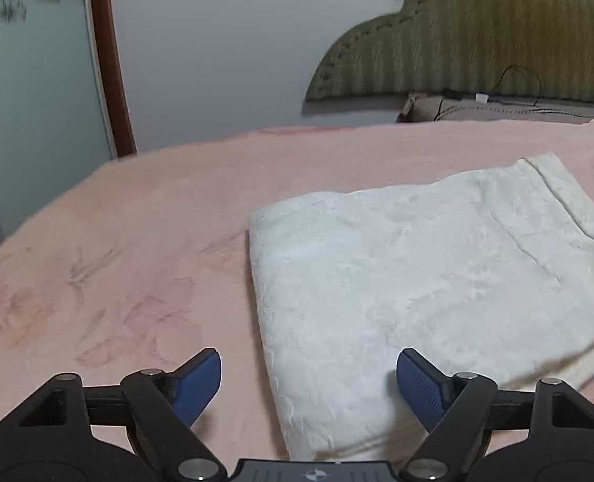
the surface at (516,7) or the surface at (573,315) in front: The surface at (573,315).
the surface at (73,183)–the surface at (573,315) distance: 49.1 inches.
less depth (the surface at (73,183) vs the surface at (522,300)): The surface at (522,300).
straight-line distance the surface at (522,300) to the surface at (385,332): 3.3 inches.
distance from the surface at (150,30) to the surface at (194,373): 61.1 inches.
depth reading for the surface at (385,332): 7.1 inches.
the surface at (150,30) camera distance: 50.6 inches.
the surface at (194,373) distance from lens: 4.9 inches.
